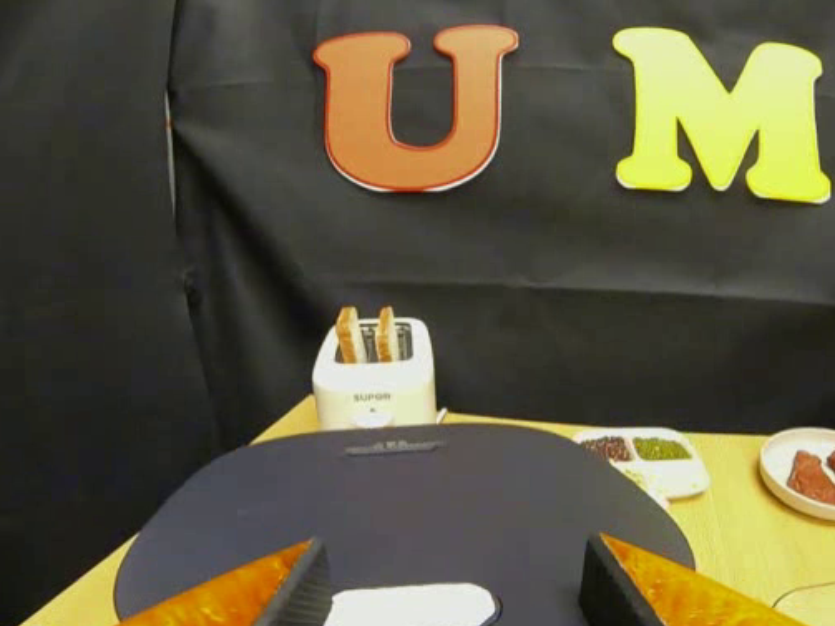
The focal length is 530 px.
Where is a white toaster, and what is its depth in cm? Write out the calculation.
Position in the image: (374, 371)
Edge pixels: (312, 377), (433, 369)
Size in the image = √((433 - 312)² + (377 - 369)²) = 121 px
Physical size ≈ 13.6 cm
Depth = focal length × physical size / size in the image = 530 × 13.6 / 121 = 59.6 cm
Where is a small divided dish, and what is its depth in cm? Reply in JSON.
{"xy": [646, 457], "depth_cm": 62.7}
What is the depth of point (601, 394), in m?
0.837
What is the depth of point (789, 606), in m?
0.354
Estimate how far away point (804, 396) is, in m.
0.765
